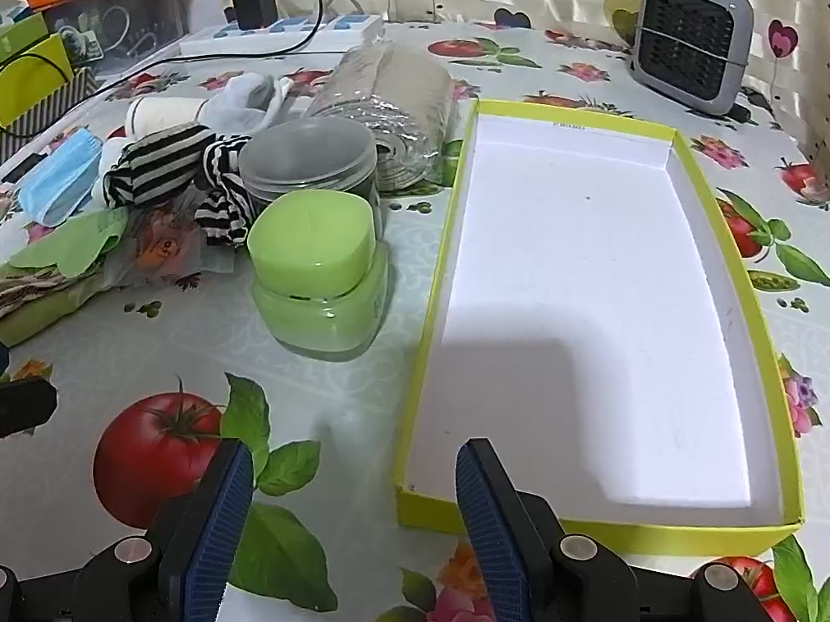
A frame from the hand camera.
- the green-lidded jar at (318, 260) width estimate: 2.2 inches.
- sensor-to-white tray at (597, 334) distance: 8.6 inches.
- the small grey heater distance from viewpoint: 12.6 inches.
